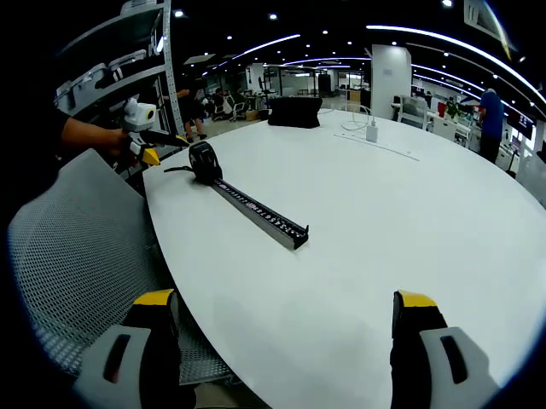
Estimate how far the spot seen at (204,161) lies from the spot at pixel (305,330) in the physical scene. Report lengths in inches. Reply in plain English.
As the crow flies, the spot at pixel (305,330) to the spot seen at (204,161) is 13.3 inches.
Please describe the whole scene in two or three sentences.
A white table in a large open office or workshop has a tape measure on it with its blade pulled out, along with a dark object and a white power strip or adapter with a cable farther back. A grey mesh chair is at the left, next to a metal shelf and a person's arm holding a device with yellow tips. Desks, people and bright strip lights fill the background.
Range to the spot seen at (204,161), in inches? Reply in plain English.
The spot seen at (204,161) appears at a camera distance of 13.2 inches.
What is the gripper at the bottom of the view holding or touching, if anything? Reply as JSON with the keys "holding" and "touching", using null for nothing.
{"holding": null, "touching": null}
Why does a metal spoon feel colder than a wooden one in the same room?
Metal conducts heat away from your hand faster than wood does, so it feels colder even at the same temperature.
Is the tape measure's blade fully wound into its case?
No, the blade is pulled out across the table.
